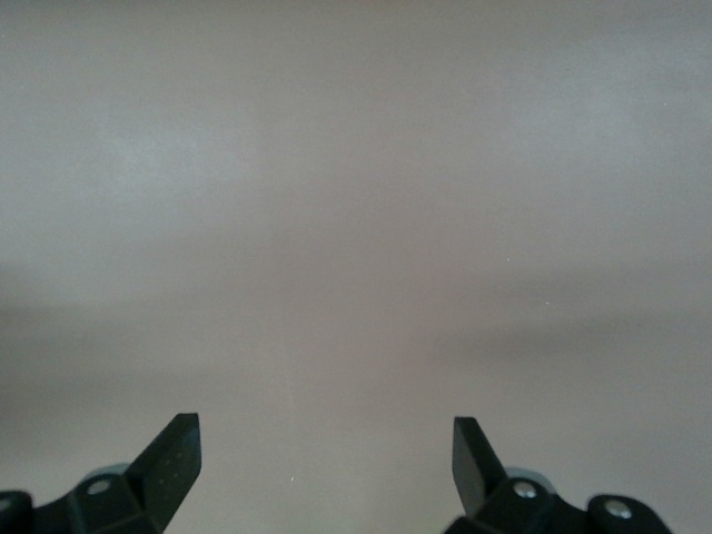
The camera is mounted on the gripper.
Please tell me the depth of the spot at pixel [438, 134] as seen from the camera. approximately 0.532 meters
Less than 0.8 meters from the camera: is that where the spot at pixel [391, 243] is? yes
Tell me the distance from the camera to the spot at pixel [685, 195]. approximately 0.539 meters
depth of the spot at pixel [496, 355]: approximately 0.574 meters
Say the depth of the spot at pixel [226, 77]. approximately 0.523 meters
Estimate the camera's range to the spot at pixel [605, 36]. approximately 0.512 meters
